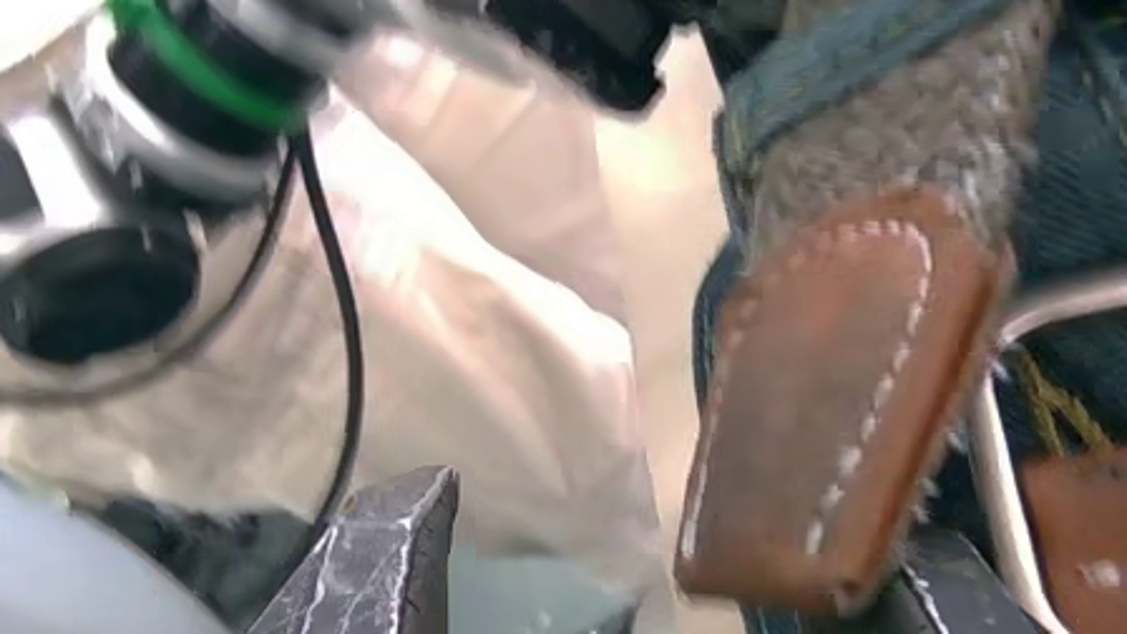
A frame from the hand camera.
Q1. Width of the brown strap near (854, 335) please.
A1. approx. 1.9cm

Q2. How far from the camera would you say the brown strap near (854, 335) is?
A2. approx. 7.4cm

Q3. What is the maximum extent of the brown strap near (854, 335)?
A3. approx. 3.4cm

